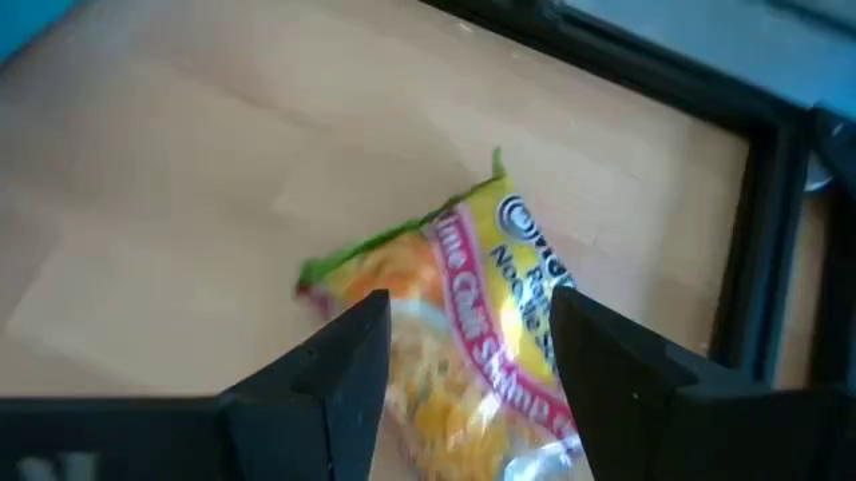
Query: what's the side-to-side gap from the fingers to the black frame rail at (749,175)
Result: It's 16.6cm right.
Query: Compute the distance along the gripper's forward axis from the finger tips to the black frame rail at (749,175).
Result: 14.1cm in the pointing direction.
